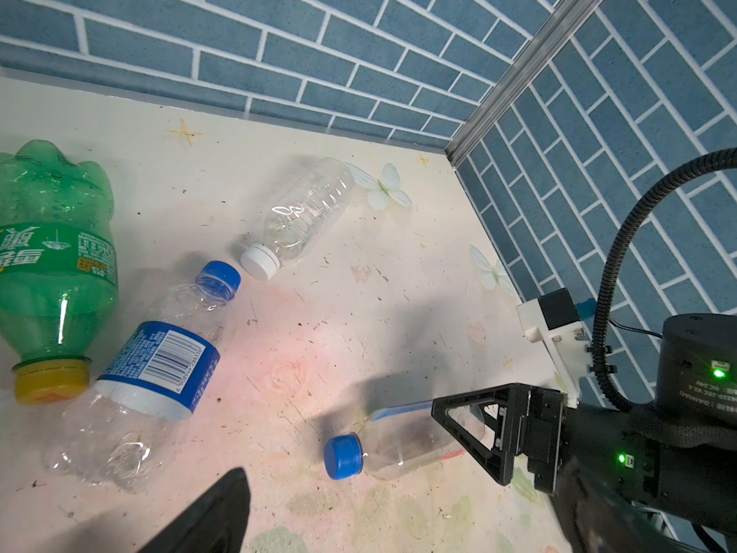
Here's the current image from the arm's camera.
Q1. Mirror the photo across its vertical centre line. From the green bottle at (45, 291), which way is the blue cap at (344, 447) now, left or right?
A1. Left

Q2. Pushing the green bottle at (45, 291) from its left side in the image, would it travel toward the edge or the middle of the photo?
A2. The middle

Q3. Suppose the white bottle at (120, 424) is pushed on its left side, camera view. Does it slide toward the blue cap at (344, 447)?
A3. Yes

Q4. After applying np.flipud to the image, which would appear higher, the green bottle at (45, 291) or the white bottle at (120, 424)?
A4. The white bottle

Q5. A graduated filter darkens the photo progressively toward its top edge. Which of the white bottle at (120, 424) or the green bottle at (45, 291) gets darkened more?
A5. The green bottle

